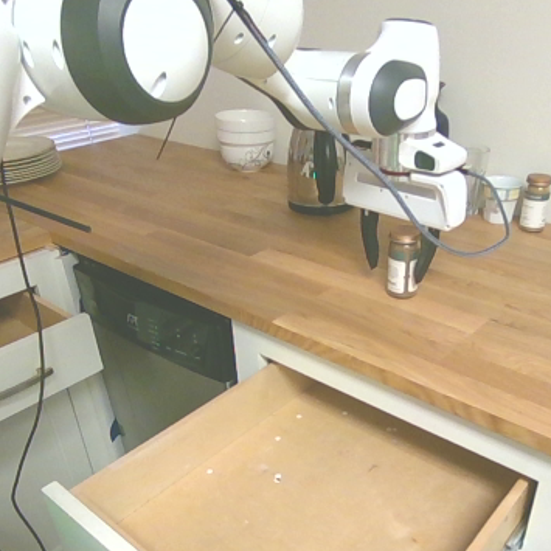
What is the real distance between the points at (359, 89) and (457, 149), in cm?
17.7
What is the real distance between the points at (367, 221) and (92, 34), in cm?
60.8
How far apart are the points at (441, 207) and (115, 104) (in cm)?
52.0
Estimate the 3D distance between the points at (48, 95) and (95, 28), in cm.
8.4
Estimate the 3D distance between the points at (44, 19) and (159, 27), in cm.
7.3
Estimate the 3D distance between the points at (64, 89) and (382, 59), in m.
0.410
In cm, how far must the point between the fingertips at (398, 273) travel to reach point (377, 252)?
4.8
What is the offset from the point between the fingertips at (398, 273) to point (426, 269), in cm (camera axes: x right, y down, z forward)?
3.6, -0.2, -4.2
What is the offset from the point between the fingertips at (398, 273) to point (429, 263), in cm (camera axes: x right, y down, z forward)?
4.0, -1.0, -4.5
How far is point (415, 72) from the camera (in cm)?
70.5
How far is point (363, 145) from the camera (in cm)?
88.1
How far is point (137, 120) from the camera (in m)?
0.409
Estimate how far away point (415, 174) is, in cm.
81.1
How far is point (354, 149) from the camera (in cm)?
89.8
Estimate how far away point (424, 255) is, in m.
0.877
